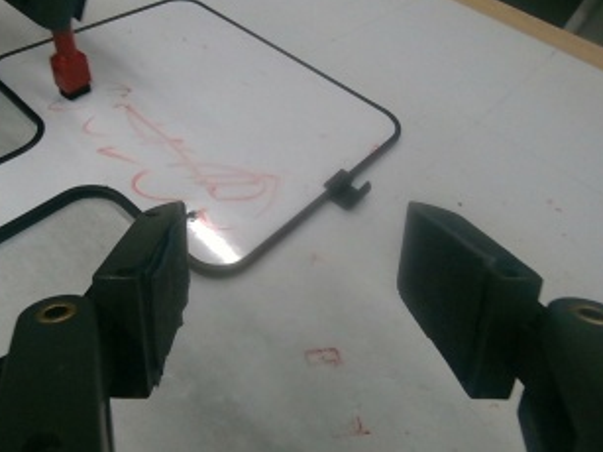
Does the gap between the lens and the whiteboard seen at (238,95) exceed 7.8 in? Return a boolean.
True
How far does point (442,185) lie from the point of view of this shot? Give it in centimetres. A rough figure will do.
24 cm
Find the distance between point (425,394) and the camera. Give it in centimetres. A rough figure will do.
17 cm
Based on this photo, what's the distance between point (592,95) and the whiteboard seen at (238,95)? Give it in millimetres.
264 mm
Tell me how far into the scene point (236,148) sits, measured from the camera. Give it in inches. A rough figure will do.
9 in
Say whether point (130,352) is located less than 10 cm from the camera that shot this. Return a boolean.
True
